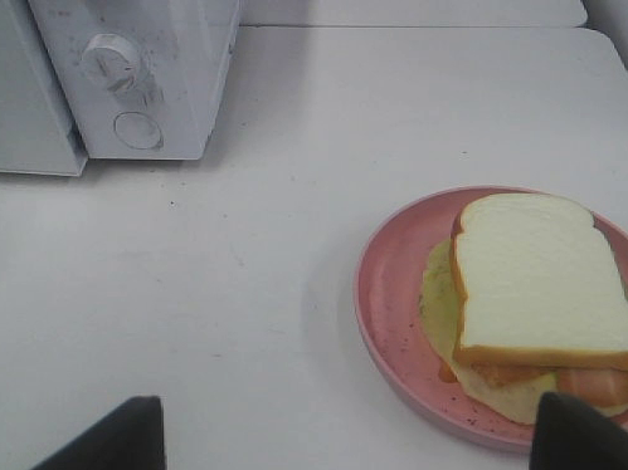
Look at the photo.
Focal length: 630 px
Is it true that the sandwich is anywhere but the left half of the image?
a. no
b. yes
b
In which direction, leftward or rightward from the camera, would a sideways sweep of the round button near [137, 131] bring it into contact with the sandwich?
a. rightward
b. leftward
a
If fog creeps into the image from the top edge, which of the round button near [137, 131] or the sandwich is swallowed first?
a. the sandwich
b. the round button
b
